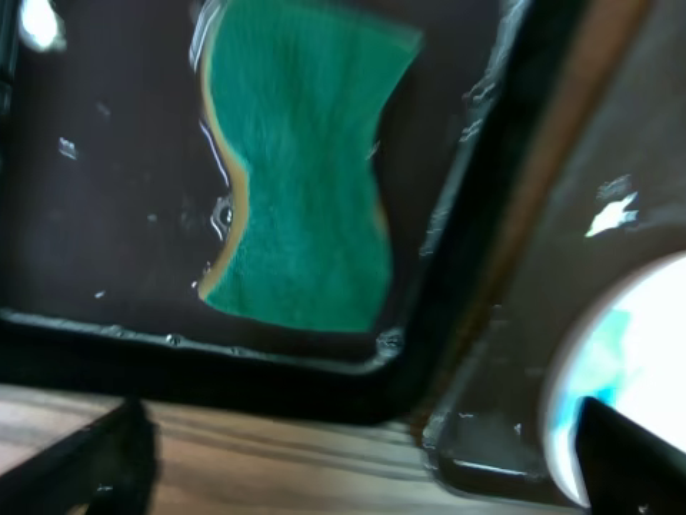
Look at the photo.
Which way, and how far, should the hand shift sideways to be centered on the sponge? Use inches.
left 0.8
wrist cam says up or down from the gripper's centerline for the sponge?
up
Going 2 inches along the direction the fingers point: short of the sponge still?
Yep
